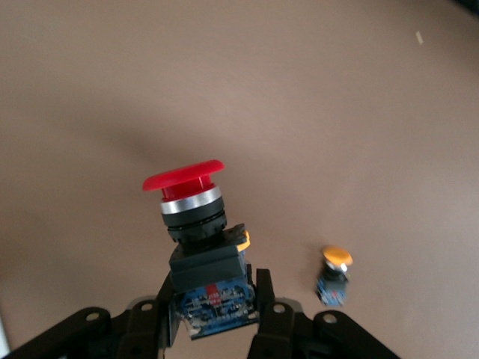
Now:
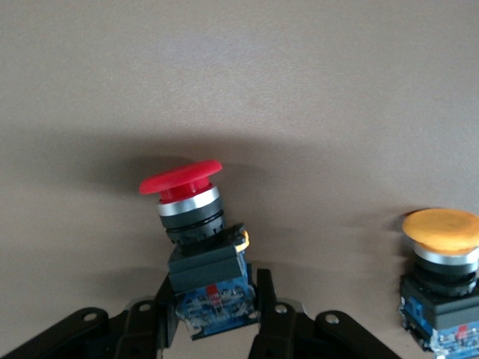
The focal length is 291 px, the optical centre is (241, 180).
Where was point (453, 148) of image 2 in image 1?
[351, 226]
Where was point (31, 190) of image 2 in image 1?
hidden
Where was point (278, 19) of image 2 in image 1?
[301, 169]
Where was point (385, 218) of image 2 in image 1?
[320, 246]
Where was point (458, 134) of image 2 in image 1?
[354, 222]
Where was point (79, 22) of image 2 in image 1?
[235, 155]
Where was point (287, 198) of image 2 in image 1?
[287, 230]
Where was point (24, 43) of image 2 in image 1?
[215, 157]
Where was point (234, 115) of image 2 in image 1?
[277, 196]
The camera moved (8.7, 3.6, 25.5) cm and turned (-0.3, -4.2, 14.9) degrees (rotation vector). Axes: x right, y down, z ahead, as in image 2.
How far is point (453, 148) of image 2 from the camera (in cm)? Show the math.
Same point in image 1: (351, 226)
Lens distortion: small
Corrected for the turn = (351, 226) rotated by (0.3, 4.2, -14.9) degrees = (384, 192)
Parallax in x = 384 - 453 = -69 px
Pixels from centre = 384 - 241 = 143 px
Depth = (focal length * move right - pixels from centre * move ahead) / parallax = (291 * 8.7 - 143 * 25.5) / (-69) = (2531.7 - 3646.5) / (-69) = -1114.8 / (-69) = 16.2 cm
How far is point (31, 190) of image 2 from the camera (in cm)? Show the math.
Same point in image 1: hidden, so can't triangulate
Depth ~ 14.5 cm
